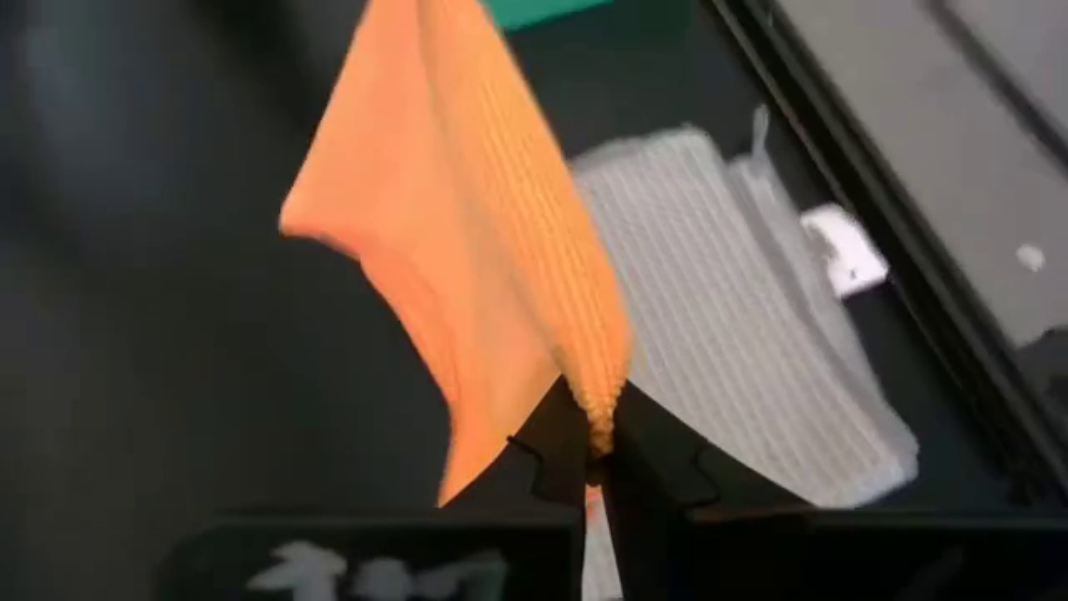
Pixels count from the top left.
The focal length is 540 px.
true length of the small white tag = 2.0 in.
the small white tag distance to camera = 10.9 in.
